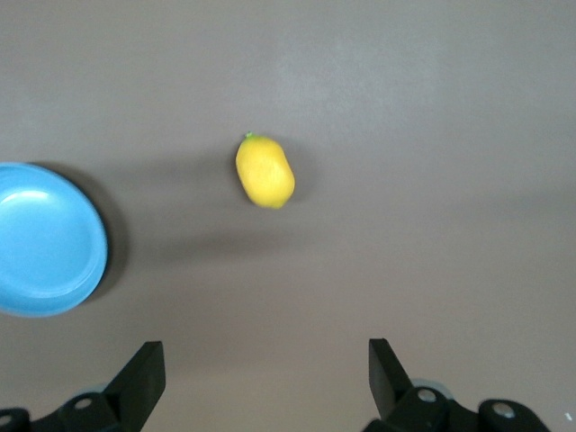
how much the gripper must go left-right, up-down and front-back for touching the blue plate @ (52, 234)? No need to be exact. 12 inches left, 0 inches up, 11 inches forward
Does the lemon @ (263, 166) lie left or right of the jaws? Left
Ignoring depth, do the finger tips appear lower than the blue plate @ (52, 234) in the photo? Yes
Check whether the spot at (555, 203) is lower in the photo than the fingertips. No
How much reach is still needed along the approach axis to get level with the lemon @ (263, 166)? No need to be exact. 10 inches
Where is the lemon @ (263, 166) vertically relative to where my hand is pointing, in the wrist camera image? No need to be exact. 4 inches up
